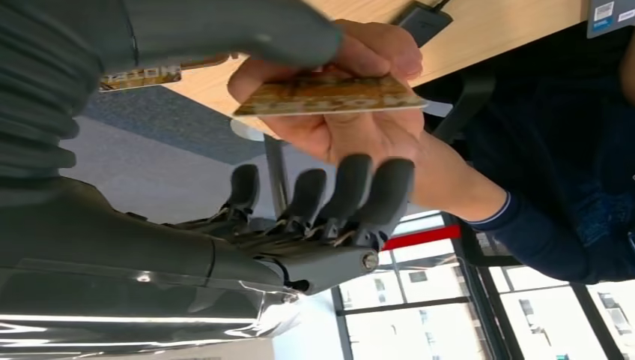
How far is pixel column 532, row 224 from where the picture was taken? 51.0 cm
Give me the direct distance from pixel column 570, row 243 to pixel column 533, row 225. 8.1 cm
Pixel column 533, row 225 is how far from the camera? 51.1 cm
Can you tell how far pixel column 570, row 243 is from the camera? 52.7 cm
